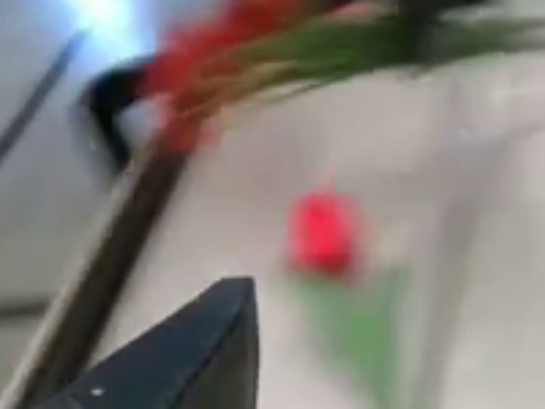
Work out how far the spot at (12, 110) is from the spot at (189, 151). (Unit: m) 2.14m
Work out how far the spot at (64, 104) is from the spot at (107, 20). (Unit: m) 0.49m
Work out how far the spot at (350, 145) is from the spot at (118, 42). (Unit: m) 2.30m
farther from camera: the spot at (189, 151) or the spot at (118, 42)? the spot at (118, 42)
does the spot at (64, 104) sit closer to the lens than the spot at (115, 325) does nope
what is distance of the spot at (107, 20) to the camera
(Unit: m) 2.90m
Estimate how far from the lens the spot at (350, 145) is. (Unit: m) 0.54m
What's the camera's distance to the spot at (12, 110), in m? 2.60m
